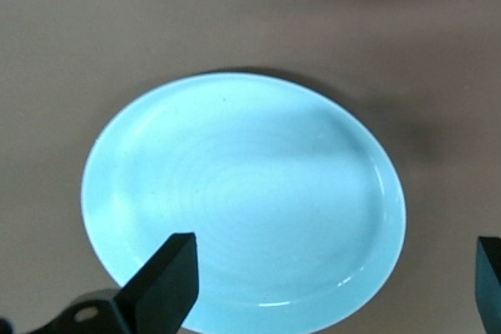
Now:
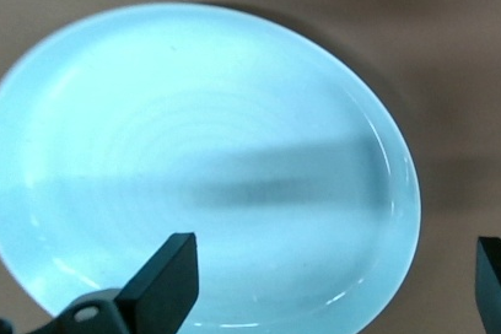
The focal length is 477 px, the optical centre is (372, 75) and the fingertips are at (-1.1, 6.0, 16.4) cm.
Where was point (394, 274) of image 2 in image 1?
[387, 264]
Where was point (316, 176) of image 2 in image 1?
[326, 189]
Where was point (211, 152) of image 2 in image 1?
[247, 173]
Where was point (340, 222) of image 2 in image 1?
[345, 223]
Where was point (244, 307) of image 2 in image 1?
[274, 290]
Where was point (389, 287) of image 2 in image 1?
[384, 273]
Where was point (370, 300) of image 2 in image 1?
[370, 282]
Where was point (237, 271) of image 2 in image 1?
[267, 263]
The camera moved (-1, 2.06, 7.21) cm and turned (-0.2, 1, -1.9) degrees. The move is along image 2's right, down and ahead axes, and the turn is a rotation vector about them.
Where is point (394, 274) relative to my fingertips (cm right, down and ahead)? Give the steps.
Match in image 1: (387, 264)
Lens distortion: small
With the camera's turn undone = (387, 264) rotated by (0.2, -1, 1.9) degrees = (372, 262)
Parallax in x = 372 - 394 = -22 px
Pixels from centre = 372 - 372 = 0 px
Depth = (focal length * move right - pixels from centre * move ahead) / parallax = (477 * (-1) - 0 * 7.21) / (-22) = (-477 - 0) / (-22) = -477 / (-22) = 21.7 cm
Right of the camera = (x - centre x) * depth / focal length = (394 - 372) * 21.7 / 477 = 1.0 cm
Down from the camera = (y - centre y) * depth / focal length = (274 - 75) * 21.7 / 477 = 9.1 cm
From the fingertips = (right, down, depth) - fingertips = (1.0, 9.1, 21.7) - (-1.1, 6.0, 16.4) = (2.1, 3.1, 5.3) cm
Would the fingertips close on that exact spot? no
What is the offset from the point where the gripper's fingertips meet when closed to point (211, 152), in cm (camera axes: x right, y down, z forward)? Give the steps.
Match in image 1: (247, 173)
Lens distortion: small
With the camera's turn undone = (247, 173) rotated by (0.2, -1, 1.9) degrees = (235, 167)
Parallax in x = 235 - 211 = 24 px
Pixels from centre = 235 - 372 = -137 px
Depth = (focal length * move right - pixels from centre * move ahead) / parallax = (477 * (-1) - (-137) * 7.21) / 24 = (-477 - (-987.77)) / 24 = 510.77 / 24 = 21.3 cm
Right of the camera = (x - centre x) * depth / focal length = (211 - 372) * 21.3 / 477 = -7.2 cm
Down from the camera = (y - centre y) * depth / focal length = (152 - 75) * 21.3 / 477 = 3.4 cm
From the fingertips = (right, down, depth) - fingertips = (-7.2, 3.4, 21.3) - (-1.1, 6.0, 16.4) = (-6.1, -2.6, 4.9) cm
Would the fingertips close on that exact spot? no
